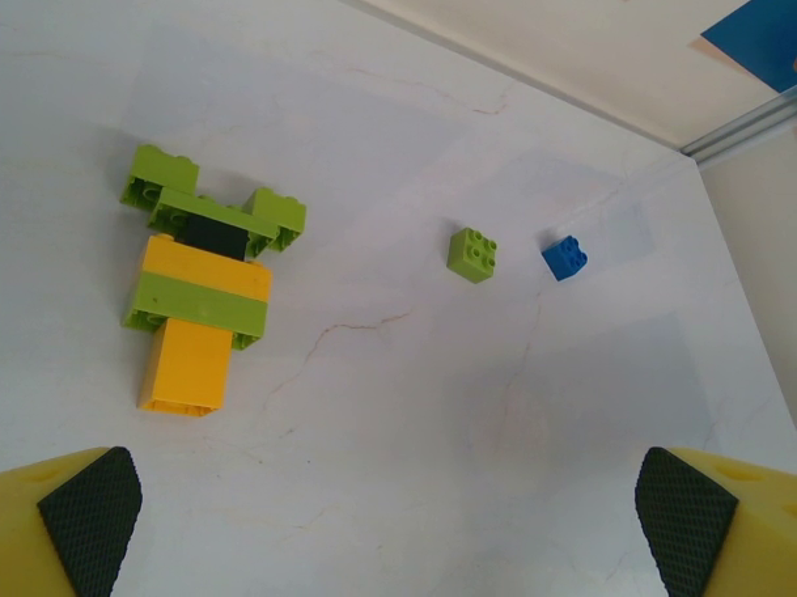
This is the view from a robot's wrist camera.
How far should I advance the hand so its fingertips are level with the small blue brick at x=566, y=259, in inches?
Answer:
About 14.2 in
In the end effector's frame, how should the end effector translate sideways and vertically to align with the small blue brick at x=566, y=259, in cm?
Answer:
Right by 16.6 cm, down by 11.2 cm
